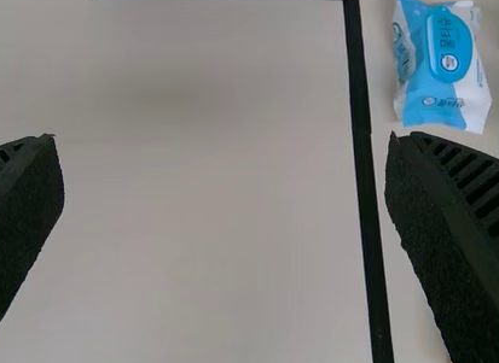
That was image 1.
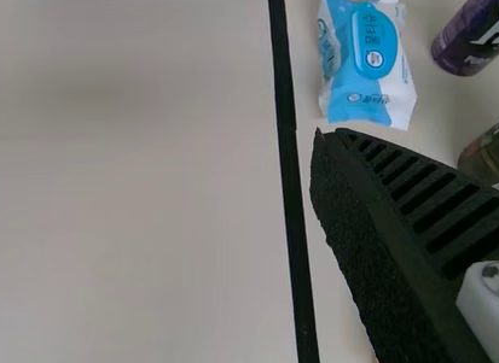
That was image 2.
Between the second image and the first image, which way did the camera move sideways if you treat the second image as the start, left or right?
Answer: left
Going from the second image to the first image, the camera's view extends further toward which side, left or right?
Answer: left
